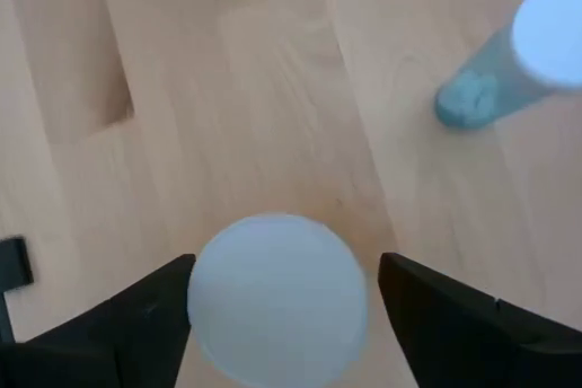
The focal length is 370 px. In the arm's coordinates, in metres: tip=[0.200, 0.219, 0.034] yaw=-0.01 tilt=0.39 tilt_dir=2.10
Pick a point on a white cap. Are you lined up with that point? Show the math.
White cap: at (276, 303)
Where the gripper would land: (287, 267)
Error right in the picture ≈ 0.000 m
Error up in the picture ≈ -0.005 m
Picture right, in the arm's axes = (cos(yaw), sin(yaw)) = (cos(-0.01), sin(-0.01)) = (1.000, -0.010)
Picture up, in the arm's axes = (-sin(yaw), cos(yaw)) = (0.010, 1.000)
Move = error right * picture right + error up * picture up = 0.000 * (1.000, -0.010) + (-0.005) * (0.010, 1.000) = (0.000, -0.005) m
New position = tip + move = (0.200, 0.219) + (0.000, -0.005) = (0.200, 0.214) m
Length of the move = sqrt(0.000^2 + (-0.005)^2) = 0.005 m
Lined up (within 0.02 m)? 0.005 < 0.02, so yes
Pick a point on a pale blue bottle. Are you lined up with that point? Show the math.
Pale blue bottle: at (494, 84)
Where the gripper would land: (287, 267)
Error right in the picture ≈ 0.058 m
Error up in the picture ≈ 0.054 m
Picture right, in the arm's axes = (cos(yaw), sin(yaw)) = (cos(-0.01), sin(-0.01)) = (1.000, -0.010)
Picture up, in the arm's axes = (-sin(yaw), cos(yaw)) = (0.010, 1.000)
Move = error right * picture right + error up * picture up = 0.058 * (1.000, -0.010) + 0.054 * (0.010, 1.000) = (0.059, 0.053) m
New position = tip + move = (0.200, 0.219) + (0.059, 0.053) = (0.259, 0.272) m
Length of the move = sqrt(0.059^2 + 0.053^2) = 0.079 m
Lined up (within 0.02 m)? 0.079 >= 0.02, so no
